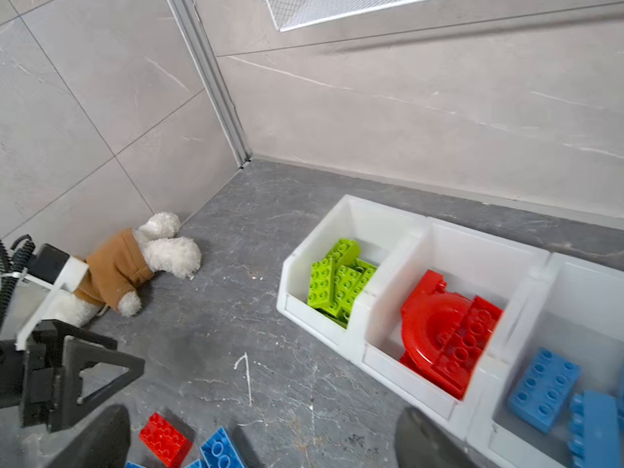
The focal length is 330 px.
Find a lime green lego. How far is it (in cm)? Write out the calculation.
Location: (322, 270)
Endpoints: (320, 307), (322, 259)
Size in the image = √((322 − 320)² + (307 − 259)²) = 48 px
True size ≈ 6.4 cm
Distance from the camera = focal length × true size / size in the image = 330 × 6.4 / 48 = 44.0 cm
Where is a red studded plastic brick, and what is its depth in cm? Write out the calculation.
Location: (448, 322)
Endpoints: (420, 373), (464, 296)
Size in the image = √((464 − 420)² + (373 − 296)²) = 89 px
True size ≈ 9.3 cm
Distance from the camera = focal length × true size / size in the image = 330 × 9.3 / 89 = 34.5 cm
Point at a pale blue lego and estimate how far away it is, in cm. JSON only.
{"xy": [219, 452], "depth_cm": 37.1}
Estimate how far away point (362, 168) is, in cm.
66.4
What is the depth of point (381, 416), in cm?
34.8
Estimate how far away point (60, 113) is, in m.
0.619
